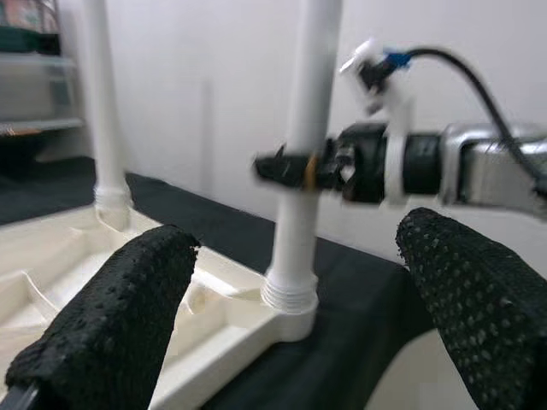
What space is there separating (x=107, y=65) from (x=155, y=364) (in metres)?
0.536

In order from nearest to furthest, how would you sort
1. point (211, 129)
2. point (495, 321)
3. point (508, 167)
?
point (495, 321)
point (508, 167)
point (211, 129)

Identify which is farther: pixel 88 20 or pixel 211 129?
pixel 211 129

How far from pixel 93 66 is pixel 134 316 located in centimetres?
53.5

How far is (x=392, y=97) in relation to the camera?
10.65 inches

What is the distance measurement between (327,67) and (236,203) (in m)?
0.478

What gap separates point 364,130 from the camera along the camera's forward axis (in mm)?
285

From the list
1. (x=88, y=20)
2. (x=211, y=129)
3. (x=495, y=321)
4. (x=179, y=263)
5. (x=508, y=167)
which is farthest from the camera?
(x=211, y=129)

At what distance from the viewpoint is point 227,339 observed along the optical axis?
1.134ft

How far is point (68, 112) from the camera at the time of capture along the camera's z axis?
34.92 inches

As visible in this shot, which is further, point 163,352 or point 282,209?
point 282,209

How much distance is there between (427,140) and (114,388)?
0.259 m

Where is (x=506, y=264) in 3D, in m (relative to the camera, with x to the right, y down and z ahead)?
(0.046, 0.012, 0.070)

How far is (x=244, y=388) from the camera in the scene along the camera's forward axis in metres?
0.308

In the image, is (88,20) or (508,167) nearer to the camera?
(508,167)

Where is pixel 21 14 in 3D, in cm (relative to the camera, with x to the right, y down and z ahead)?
(-63.4, -47.5, 86.6)

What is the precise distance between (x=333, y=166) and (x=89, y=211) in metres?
0.387

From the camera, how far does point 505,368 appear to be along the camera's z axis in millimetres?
62

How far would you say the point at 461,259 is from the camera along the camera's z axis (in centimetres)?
7.5

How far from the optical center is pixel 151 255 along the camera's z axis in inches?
2.98

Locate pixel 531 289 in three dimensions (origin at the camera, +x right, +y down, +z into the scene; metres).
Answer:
(0.047, 0.016, 0.063)

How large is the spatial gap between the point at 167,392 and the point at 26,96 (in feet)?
2.837

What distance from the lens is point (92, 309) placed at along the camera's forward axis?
0.199 feet
